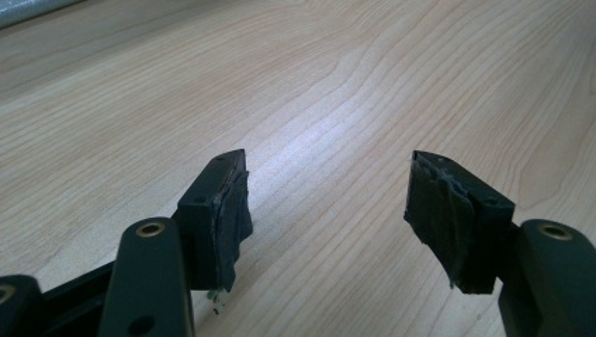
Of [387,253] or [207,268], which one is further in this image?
[387,253]

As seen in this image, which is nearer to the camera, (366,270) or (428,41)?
(366,270)

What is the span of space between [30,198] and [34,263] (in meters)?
0.026

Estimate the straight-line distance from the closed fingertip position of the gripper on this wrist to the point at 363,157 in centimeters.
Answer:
5.2

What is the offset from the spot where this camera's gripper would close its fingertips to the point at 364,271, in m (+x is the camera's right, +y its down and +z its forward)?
(0.019, 0.043, 0.022)

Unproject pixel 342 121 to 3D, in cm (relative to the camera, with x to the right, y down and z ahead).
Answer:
(2.4, -2.5, 16.4)

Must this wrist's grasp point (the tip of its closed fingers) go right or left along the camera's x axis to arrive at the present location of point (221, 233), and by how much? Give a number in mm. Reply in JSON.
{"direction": "left", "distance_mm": 28}

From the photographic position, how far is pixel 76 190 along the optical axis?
0.125 meters

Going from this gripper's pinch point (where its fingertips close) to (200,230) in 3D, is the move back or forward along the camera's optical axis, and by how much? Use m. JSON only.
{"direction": "back", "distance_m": 0.040}

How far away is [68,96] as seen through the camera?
0.141m

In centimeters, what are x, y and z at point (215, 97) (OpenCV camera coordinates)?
(-4.2, -3.6, 15.5)

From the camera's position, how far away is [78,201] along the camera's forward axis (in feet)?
0.403

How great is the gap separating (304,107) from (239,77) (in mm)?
38

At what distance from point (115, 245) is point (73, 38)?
0.111 m

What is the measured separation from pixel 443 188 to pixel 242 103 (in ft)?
0.357

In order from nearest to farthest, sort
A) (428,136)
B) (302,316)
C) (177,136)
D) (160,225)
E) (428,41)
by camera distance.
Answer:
(160,225) → (302,316) → (177,136) → (428,136) → (428,41)

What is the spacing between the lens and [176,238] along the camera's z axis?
0.217ft

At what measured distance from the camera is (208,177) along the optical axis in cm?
8.3

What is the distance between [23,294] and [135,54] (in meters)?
0.138

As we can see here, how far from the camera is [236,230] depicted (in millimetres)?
88

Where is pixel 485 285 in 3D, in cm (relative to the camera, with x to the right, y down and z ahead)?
(4.7, 2.9, 7.6)

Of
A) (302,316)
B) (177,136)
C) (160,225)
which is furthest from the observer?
(177,136)

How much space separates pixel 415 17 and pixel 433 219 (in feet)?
0.593

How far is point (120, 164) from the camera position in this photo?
0.132 meters

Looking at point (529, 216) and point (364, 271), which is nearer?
point (364, 271)

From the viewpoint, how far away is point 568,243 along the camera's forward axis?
63mm

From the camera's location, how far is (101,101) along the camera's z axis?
14.3 centimetres
